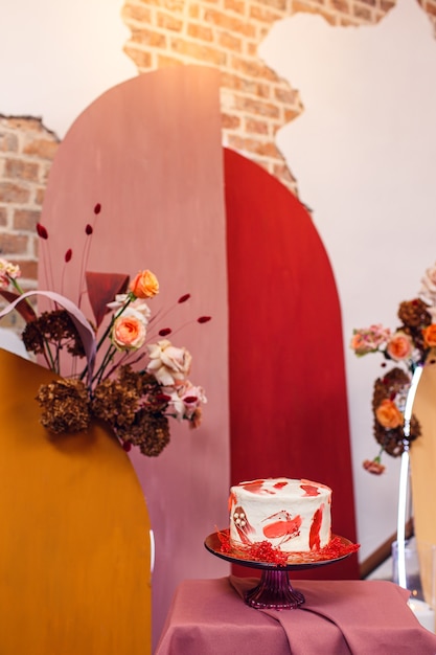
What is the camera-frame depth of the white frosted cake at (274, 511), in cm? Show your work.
Opposite edges: (229, 515), (331, 515)
Physical size across the view ≈ 18.9 cm
Size in pixels = 331 - 229 = 102 px
Focal length ≈ 680 px
Distance from the camera = focal length · physical size / size in pixels = 680 · 18.9 / 102 = 126.0 cm
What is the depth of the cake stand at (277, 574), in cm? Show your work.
Opposite edges: (204, 545), (354, 553)
Physical size across the view ≈ 27.9 cm
Size in pixels = √((354 - 204)² + (553 - 545)²) = 150 px
Distance from the camera = focal length · physical size / size in pixels = 680 · 27.9 / 150 = 126.5 cm
